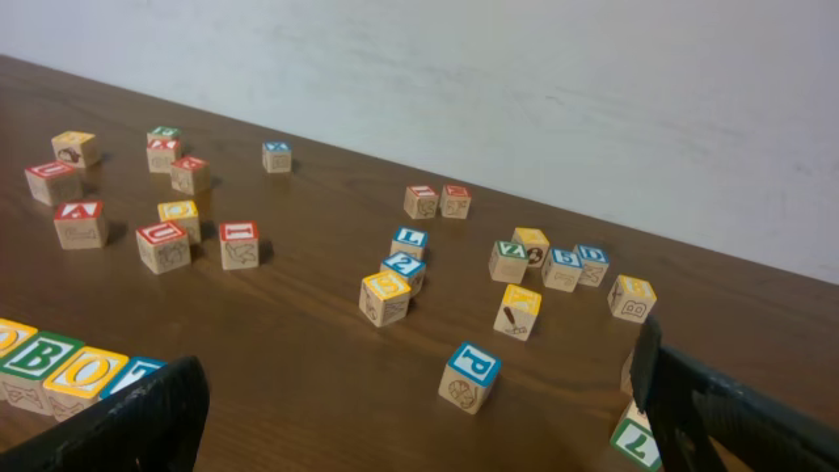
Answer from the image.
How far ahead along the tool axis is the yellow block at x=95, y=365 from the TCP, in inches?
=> 4.5 in.
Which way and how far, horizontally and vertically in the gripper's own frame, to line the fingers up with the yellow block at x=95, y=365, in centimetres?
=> Left by 18.2 cm, down by 9.6 cm.
